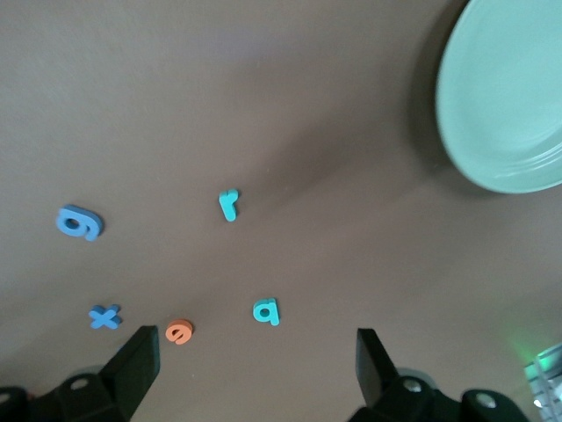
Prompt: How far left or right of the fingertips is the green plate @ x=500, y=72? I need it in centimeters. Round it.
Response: It's 19cm to the right.

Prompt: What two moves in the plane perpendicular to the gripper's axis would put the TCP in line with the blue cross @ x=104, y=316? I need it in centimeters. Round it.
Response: Move the gripper 16cm to the left and 6cm down.

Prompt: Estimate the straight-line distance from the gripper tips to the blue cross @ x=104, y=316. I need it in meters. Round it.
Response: About 0.24m from the blue cross @ x=104, y=316.

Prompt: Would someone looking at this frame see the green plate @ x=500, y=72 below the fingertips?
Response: No.

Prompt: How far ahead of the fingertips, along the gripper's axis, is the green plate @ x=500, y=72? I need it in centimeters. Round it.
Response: Looks like 13cm.

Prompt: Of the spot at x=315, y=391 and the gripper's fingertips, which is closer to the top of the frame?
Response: The gripper's fingertips are nearer the top of the frame than the spot at x=315, y=391.

